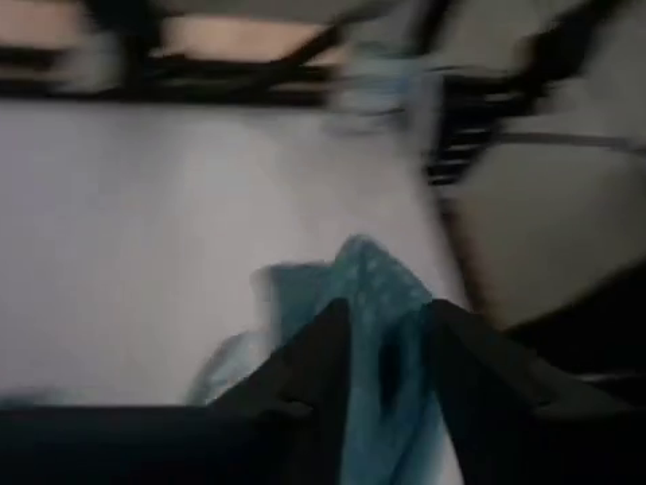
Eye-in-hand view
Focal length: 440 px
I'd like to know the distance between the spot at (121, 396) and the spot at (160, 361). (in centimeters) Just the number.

4.4

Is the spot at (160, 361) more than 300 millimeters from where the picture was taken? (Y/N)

Y.

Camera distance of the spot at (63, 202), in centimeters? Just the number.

50.8

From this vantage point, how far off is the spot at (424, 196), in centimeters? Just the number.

60.3

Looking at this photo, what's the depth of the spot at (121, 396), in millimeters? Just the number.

417

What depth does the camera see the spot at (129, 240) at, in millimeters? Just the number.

499

